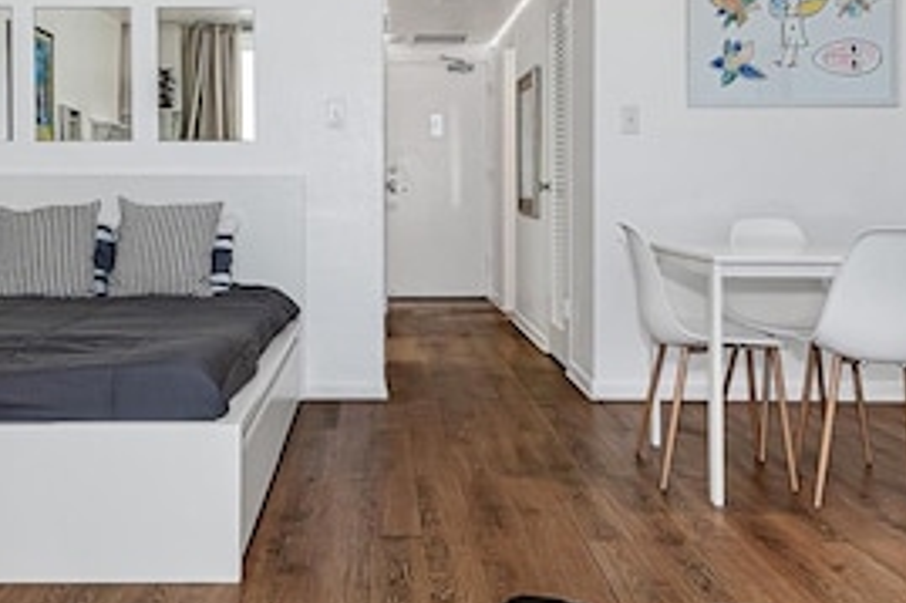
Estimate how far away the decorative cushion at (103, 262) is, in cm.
433.6
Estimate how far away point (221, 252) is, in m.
4.461
